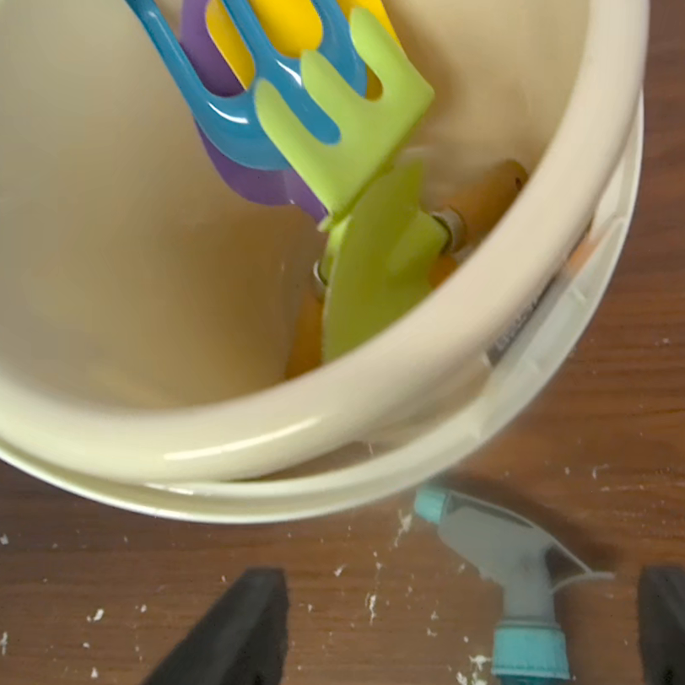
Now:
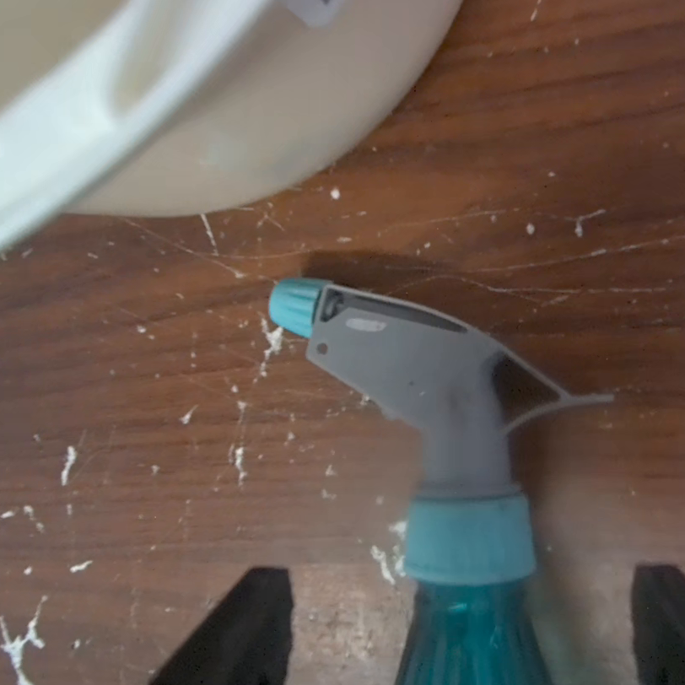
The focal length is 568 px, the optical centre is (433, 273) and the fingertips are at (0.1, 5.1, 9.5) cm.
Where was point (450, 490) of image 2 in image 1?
[522, 621]
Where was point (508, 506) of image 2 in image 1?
[555, 634]
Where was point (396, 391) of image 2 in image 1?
[489, 559]
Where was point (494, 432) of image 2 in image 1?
[547, 590]
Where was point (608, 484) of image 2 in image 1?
[611, 635]
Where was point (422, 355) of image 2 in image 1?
[506, 538]
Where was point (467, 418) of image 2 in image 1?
[532, 578]
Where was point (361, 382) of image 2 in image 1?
[467, 552]
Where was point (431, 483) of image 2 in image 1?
[510, 617]
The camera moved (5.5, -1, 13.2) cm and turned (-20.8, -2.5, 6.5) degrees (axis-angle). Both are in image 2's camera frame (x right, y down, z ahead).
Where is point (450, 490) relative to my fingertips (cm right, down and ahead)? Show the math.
Same point in image 1: (522, 621)
Lens distortion: small, but non-square pixels can throw off triangulation
Estimated depth ≈ 13.9 cm
Right of the camera ≈ 0.4 cm
Down from the camera ≈ 5.0 cm
Offset = (right, down, depth) − fingertips = (0.4, 5.0, 13.9) − (0.1, 5.1, 9.5) = (0.3, -0.1, 4.4) cm
Would the fingertips close on that exact spot? no
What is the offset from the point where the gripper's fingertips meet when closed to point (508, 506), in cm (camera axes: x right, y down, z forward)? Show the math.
Same point in image 1: (555, 634)
Lens distortion: small, but non-square pixels can throw off triangulation
Estimated depth ≈ 13.8 cm
Right of the camera ≈ 1.8 cm
Down from the camera ≈ 5.3 cm
Offset = (right, down, depth) − fingertips = (1.8, 5.3, 13.8) − (0.1, 5.1, 9.5) = (1.7, 0.2, 4.3) cm
Would the fingertips close on that exact spot? no
